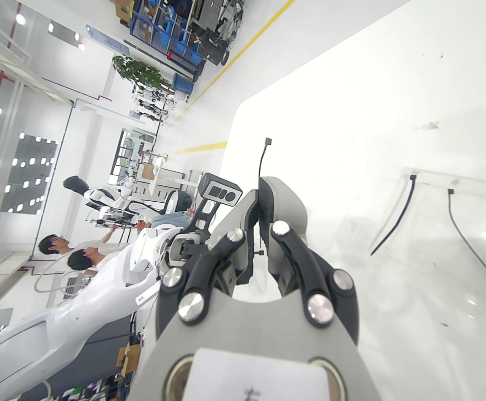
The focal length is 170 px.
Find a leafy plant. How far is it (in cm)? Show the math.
Location: (132, 70)
Opposite edges: (134, 83), (142, 62)
Size in pixels = sqrt((142 - 134)^2 + (83 - 62)^2) = 22 px
Real size: about 58.2 cm
Depth = focal length * real size / size in pixels = 170 * 58.2 / 22 = 449.7 cm
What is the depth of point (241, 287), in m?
0.362
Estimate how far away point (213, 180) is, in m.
0.262
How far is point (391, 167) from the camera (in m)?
0.198
